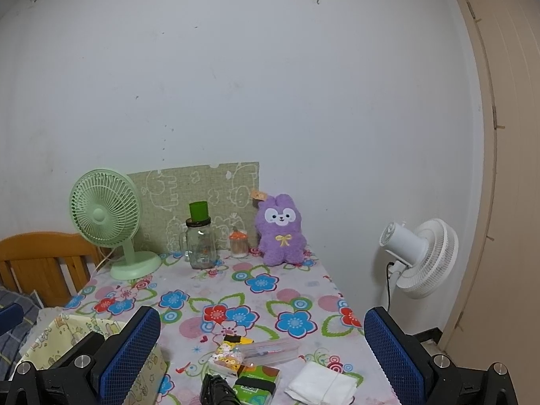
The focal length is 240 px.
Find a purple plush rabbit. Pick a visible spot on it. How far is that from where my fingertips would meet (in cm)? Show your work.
Where the fingertips would meet: at (264, 305), depth ≈ 12.9 cm
Purple plush rabbit: at (278, 218), depth ≈ 70.4 cm
Ahead = object depth - fingertip depth = 70.4 - 12.9 = 57.5 cm
Right of the fingertips ≈ 4.6 cm
Down from the fingertips ≈ -9.4 cm
Straight-line distance = sqrt(ahead^2 + right^2 + down^2) = sqrt(57.5^2 + 4.6^2 + (-9.4)^2) = 58.4 cm
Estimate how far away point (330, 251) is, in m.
0.865
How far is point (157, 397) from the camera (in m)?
0.285
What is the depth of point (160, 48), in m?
0.561
